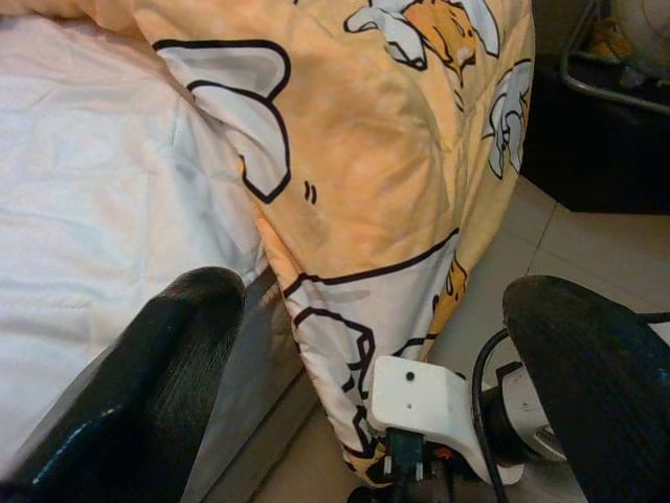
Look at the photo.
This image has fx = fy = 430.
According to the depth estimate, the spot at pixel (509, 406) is 27.1cm from the camera.
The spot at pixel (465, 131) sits 50.7cm from the camera.
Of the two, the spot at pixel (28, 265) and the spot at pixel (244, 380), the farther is the spot at pixel (244, 380).
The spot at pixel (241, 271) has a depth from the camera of 31.1cm.
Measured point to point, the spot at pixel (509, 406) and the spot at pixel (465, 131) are 34.1cm apart.
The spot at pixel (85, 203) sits 28.4cm from the camera.
